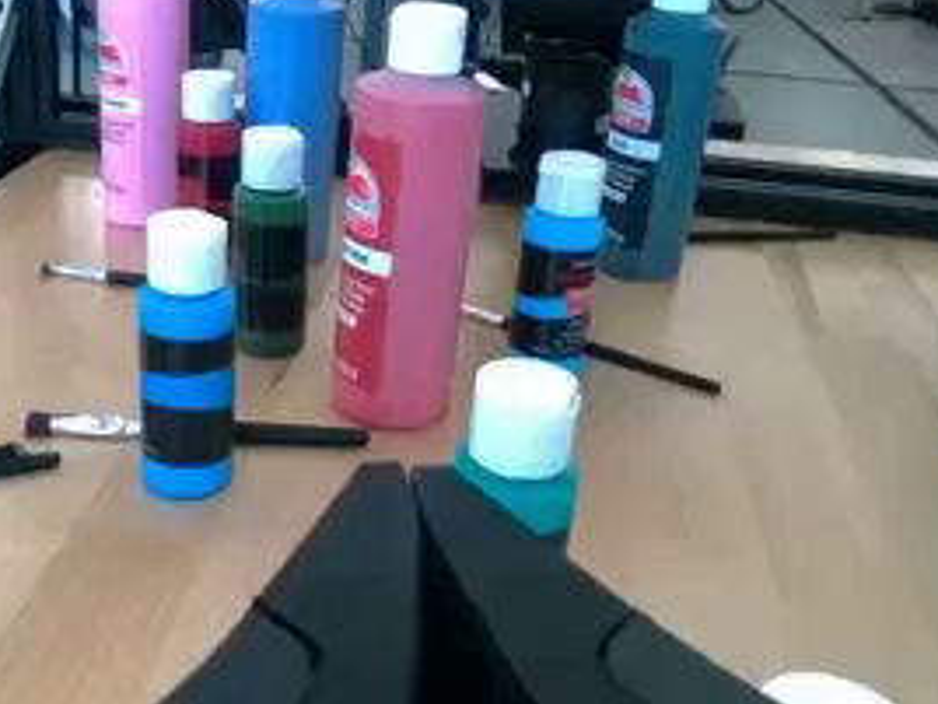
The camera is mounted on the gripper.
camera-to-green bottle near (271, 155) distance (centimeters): 48.2
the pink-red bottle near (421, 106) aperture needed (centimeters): 4.9
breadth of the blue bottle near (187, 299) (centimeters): 3.1
